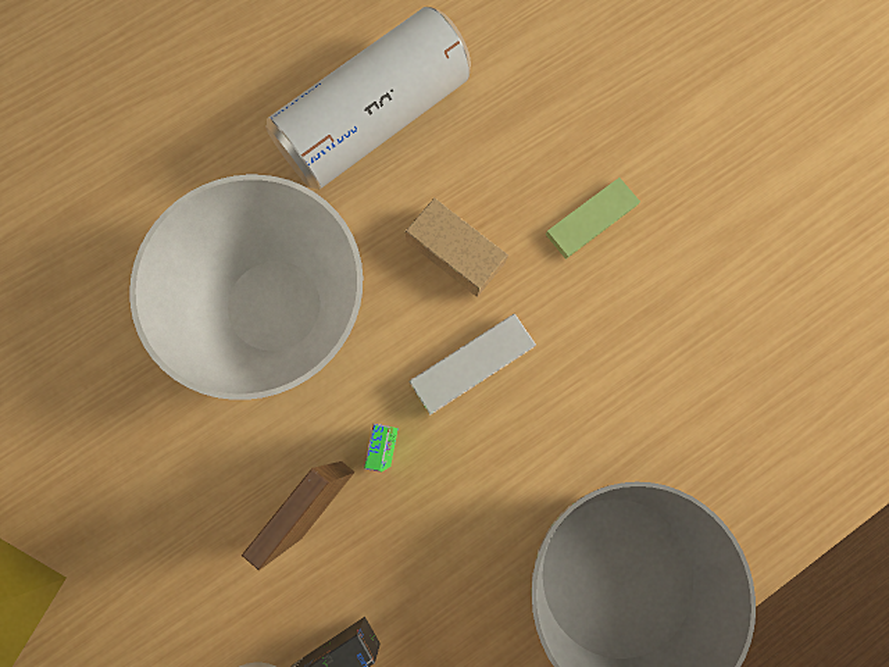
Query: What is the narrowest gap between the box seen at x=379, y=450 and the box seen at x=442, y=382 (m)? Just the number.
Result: 0.022
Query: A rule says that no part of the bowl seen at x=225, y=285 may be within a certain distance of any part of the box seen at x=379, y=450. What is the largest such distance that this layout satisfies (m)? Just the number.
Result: 0.041
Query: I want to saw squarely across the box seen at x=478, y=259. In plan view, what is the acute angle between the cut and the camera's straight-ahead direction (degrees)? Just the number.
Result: 39
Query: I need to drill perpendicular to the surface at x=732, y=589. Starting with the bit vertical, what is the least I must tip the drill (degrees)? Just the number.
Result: 78
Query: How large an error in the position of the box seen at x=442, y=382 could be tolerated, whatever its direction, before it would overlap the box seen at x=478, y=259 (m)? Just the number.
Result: 0.024
